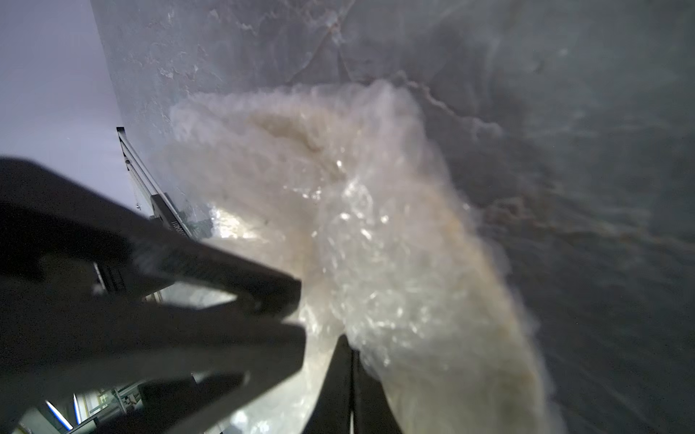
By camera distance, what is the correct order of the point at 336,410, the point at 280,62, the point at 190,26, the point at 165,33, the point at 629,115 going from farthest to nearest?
the point at 165,33
the point at 190,26
the point at 280,62
the point at 336,410
the point at 629,115

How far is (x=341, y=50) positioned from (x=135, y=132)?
1.313ft

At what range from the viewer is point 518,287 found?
0.188 feet

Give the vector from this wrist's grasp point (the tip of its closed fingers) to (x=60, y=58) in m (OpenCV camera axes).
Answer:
(-0.403, -0.255, 0.247)

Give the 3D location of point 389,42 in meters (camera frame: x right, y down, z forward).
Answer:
(0.011, -0.041, 0.062)

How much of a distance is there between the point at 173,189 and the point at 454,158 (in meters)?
0.31

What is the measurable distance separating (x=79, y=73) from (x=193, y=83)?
390 mm

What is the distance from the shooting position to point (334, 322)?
3.67 inches

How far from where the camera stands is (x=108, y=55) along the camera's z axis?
340 mm

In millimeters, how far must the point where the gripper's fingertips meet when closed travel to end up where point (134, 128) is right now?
413

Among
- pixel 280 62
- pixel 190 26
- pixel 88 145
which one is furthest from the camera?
pixel 88 145

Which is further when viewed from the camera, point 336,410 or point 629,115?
point 336,410

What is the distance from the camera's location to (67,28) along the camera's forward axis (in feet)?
1.09

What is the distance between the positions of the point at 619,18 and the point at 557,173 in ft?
0.08

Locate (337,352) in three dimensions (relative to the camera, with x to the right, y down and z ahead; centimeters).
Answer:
(-0.3, 4.4, 8.3)

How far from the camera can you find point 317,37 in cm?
7.6

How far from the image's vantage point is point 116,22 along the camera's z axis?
0.25 metres

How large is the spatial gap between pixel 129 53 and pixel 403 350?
352 millimetres

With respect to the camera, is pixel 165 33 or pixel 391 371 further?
pixel 165 33

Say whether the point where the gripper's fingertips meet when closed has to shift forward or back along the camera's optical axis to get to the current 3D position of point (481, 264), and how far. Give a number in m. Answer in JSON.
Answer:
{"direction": "back", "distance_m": 0.036}

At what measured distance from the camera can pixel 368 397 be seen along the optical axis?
65mm

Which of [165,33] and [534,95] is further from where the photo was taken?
[165,33]

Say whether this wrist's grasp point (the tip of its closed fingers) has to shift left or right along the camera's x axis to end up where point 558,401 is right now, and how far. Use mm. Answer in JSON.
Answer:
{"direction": "right", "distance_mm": 50}

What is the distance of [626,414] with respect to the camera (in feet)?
0.17

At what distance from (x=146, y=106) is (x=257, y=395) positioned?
11.83 inches

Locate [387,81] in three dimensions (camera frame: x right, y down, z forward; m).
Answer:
(0.011, -0.033, 0.065)

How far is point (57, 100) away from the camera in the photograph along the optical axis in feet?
1.19
